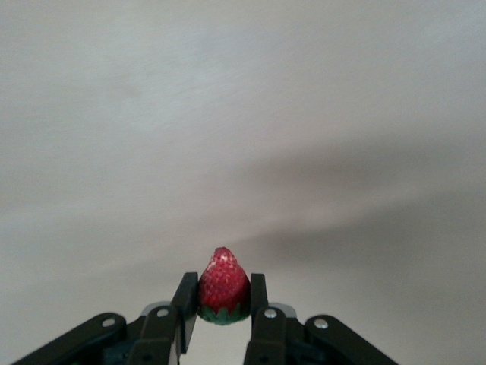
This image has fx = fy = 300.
A ruler laid along the red strawberry would read about four centimetres.
The red strawberry sits fourteen centimetres from the camera.
